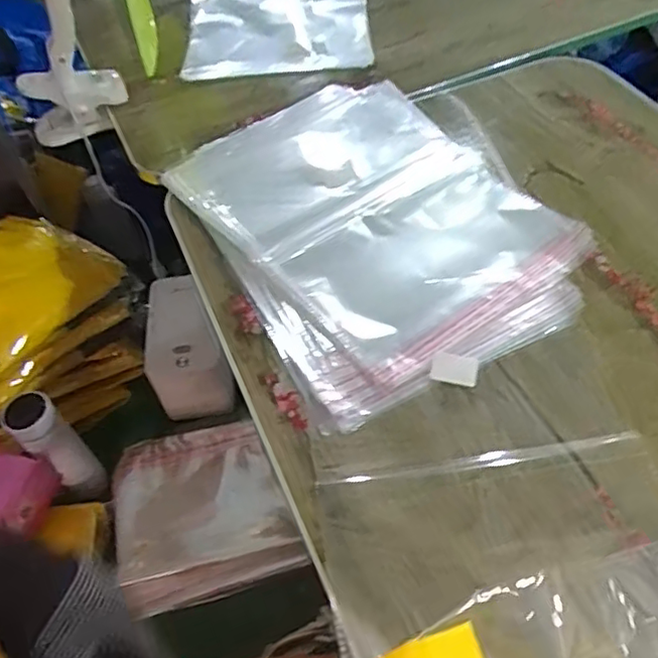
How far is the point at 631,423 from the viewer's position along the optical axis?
1.633ft

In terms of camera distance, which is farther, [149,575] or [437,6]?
[437,6]

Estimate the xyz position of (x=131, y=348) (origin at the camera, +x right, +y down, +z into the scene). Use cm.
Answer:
(-33.0, 3.3, 103.9)

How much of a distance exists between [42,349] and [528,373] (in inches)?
25.46

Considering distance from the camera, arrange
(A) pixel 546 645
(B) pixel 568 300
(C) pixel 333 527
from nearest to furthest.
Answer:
(A) pixel 546 645 < (C) pixel 333 527 < (B) pixel 568 300

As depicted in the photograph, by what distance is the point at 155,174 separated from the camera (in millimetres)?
740

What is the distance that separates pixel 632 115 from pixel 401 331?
436 mm

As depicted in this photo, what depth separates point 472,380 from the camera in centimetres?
53.4

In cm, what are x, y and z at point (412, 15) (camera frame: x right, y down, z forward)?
(12.9, -48.2, 97.5)

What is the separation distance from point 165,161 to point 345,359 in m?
0.37

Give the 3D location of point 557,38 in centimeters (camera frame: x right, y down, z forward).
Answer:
(34.2, -43.2, 93.9)

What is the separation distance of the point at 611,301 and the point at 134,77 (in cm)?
67.6

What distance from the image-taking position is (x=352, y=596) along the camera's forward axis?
432mm

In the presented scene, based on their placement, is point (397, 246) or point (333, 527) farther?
point (397, 246)

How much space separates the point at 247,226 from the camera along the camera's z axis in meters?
0.67

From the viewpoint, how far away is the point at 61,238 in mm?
931

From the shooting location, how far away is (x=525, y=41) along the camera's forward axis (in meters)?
0.92

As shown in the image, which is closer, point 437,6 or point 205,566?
point 205,566

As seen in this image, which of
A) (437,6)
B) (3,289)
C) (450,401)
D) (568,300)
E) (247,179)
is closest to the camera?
(450,401)

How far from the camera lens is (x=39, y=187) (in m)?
0.98

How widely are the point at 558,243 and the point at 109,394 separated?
771 millimetres

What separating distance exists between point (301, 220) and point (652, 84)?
42.74 inches

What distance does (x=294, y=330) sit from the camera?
57.6cm
